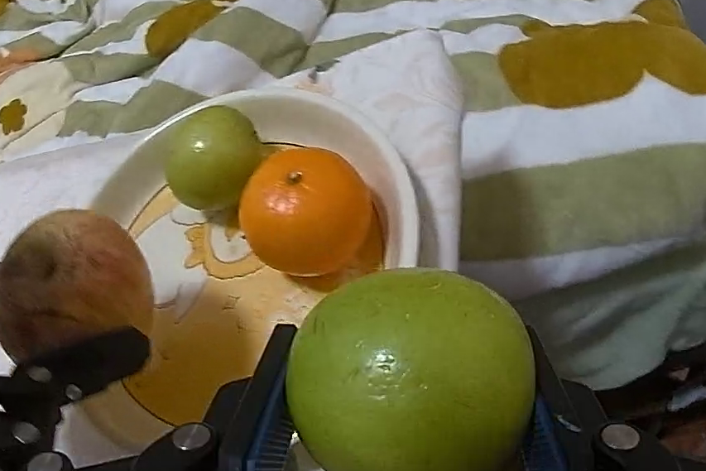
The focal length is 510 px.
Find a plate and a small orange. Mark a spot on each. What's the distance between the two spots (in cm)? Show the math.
Plate: at (223, 302), depth: about 23.6 cm
Small orange: at (305, 204), depth: about 20.1 cm
Difference across the image: about 6.8 cm
Depth difference = 23.6 - 20.1 = 3.5 cm
Total distance = sqrt(difference across the image^2 + depth difference^2) = sqrt(6.8^2 + 3.5^2) = 7.6 cm
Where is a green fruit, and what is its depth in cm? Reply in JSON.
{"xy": [410, 369], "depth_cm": 8.3}
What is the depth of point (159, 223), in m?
0.270
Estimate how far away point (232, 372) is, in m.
0.216
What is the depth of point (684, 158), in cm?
35.1
